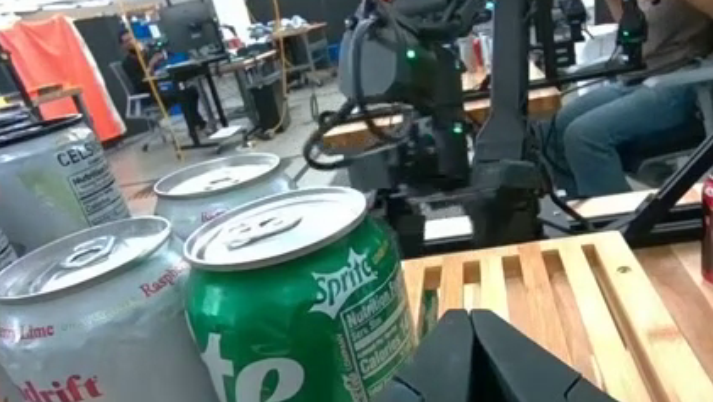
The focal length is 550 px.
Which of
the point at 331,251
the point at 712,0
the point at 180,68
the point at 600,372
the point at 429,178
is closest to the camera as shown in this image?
the point at 331,251

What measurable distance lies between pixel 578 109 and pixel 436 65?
1.45 m

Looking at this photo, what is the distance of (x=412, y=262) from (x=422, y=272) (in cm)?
1.9

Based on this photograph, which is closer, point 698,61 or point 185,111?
point 698,61

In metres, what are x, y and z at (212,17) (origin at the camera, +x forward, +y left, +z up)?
(5.359, 1.295, 1.671)

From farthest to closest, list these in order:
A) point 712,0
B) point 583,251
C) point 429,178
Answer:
point 712,0 → point 429,178 → point 583,251

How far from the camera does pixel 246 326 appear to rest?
146 millimetres

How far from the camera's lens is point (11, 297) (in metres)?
0.17

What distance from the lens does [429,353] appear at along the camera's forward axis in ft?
0.27

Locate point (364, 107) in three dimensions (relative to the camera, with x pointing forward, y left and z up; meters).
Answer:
(0.450, -0.009, 0.074)

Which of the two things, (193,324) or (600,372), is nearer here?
(193,324)

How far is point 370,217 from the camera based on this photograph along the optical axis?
164 millimetres

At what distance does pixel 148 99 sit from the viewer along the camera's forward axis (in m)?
5.62

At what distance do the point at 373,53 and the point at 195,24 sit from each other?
5352mm

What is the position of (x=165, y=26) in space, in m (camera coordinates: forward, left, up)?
(5.308, 1.700, 1.565)

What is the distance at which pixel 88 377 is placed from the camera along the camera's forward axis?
16.4cm

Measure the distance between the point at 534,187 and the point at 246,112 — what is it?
17.923ft

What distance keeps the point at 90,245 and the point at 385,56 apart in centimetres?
29.6

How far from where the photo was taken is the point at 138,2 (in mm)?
5330

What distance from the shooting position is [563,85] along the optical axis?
190.7 centimetres

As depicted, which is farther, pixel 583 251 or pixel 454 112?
pixel 454 112

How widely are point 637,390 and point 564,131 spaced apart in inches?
63.67

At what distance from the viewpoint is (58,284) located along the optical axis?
0.17 meters
